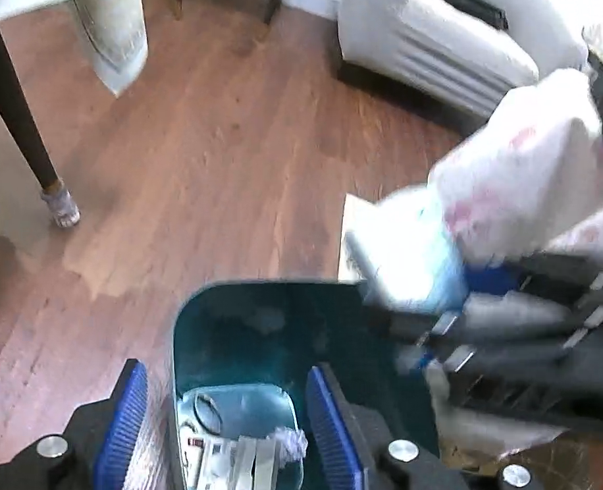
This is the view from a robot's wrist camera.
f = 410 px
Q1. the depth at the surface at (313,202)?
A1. Roughly 83.1 cm

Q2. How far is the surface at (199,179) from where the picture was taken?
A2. Roughly 76.9 cm

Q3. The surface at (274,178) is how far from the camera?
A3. Roughly 83.9 cm

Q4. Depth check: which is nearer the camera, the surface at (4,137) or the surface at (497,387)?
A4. The surface at (497,387)

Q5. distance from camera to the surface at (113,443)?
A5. Roughly 8.1 cm

